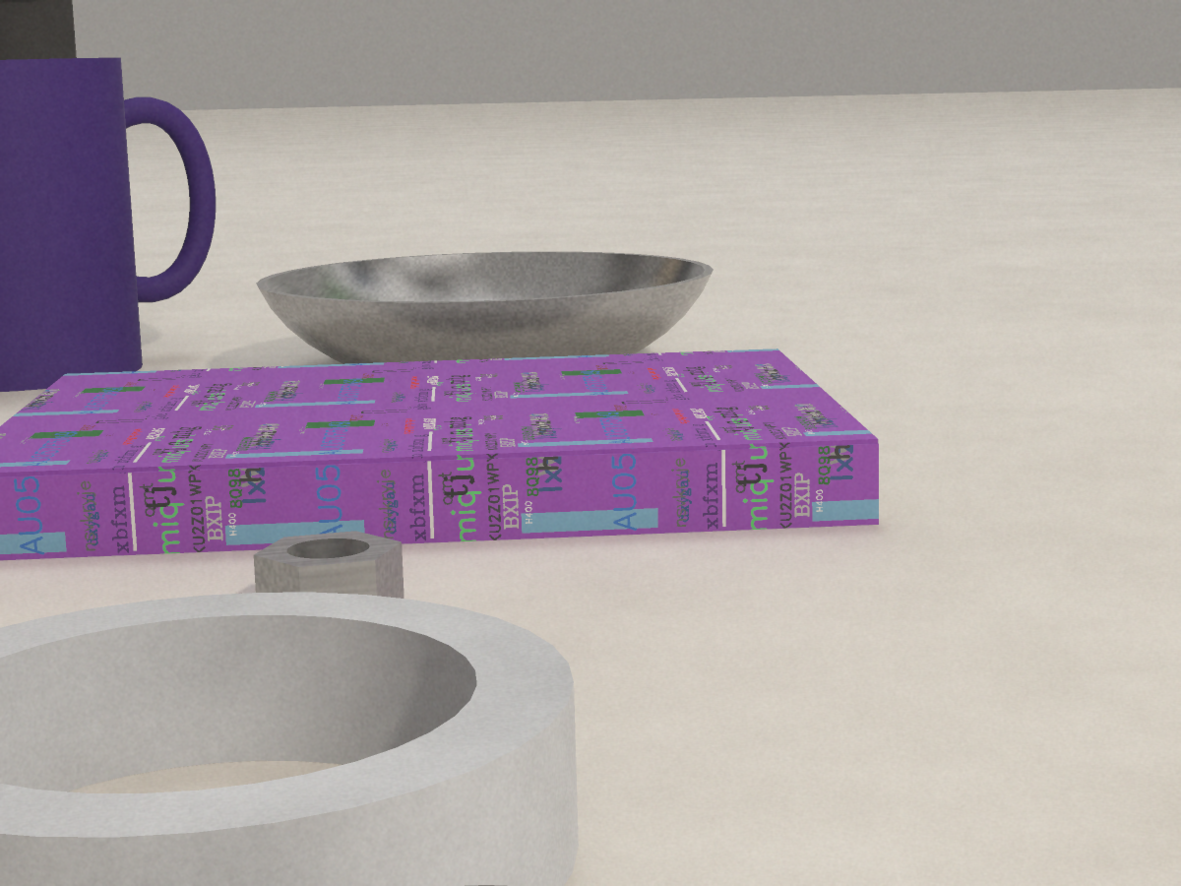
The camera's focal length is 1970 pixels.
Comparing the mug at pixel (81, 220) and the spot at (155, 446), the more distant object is the mug at pixel (81, 220).
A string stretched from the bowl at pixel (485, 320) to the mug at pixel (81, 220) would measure 0.16 m.
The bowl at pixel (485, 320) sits 0.61 m from the camera.
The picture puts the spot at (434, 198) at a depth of 1.58 m.
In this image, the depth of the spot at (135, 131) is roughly 3.45 m.
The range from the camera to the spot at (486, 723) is 0.26 m.
